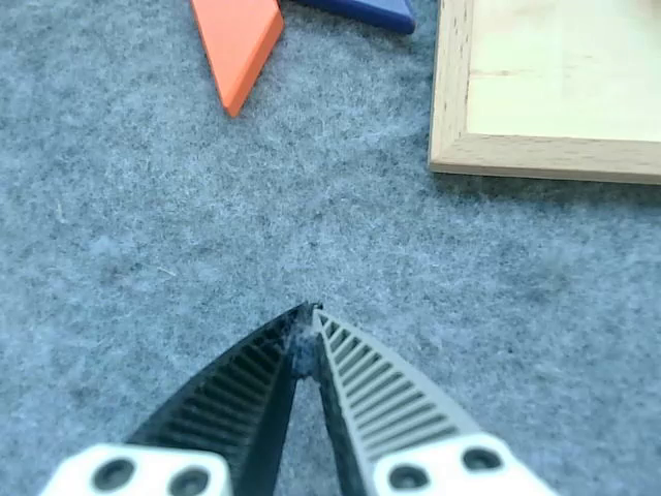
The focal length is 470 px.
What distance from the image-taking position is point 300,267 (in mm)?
137

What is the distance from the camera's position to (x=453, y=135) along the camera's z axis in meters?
0.130

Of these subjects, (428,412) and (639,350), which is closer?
(428,412)

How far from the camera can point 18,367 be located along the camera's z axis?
0.461ft

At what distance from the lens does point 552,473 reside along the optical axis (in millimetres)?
125

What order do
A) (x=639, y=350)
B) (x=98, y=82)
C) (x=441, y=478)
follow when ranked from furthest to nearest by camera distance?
(x=98, y=82)
(x=639, y=350)
(x=441, y=478)

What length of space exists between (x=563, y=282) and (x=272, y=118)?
9.7cm

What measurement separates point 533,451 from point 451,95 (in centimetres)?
10.0

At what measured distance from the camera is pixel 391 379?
94 mm

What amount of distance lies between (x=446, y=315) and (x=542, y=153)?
52mm

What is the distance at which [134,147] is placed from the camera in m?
0.146

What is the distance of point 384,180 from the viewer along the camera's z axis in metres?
0.138

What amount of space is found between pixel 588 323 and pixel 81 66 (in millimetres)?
171

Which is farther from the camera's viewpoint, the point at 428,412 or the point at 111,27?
the point at 111,27

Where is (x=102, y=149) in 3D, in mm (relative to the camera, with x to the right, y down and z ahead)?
(-71, -31, 146)

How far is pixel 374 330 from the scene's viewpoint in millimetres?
133

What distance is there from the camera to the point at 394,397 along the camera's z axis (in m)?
0.090

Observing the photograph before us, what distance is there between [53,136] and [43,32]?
3.6cm

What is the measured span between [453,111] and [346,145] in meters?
0.032

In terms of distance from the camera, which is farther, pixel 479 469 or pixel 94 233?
pixel 94 233

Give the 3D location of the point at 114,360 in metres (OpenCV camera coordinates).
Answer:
(-0.064, 0.033, 0.138)

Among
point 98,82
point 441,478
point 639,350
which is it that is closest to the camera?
point 441,478

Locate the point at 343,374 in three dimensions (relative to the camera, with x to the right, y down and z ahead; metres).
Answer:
(0.003, 0.027, 0.098)
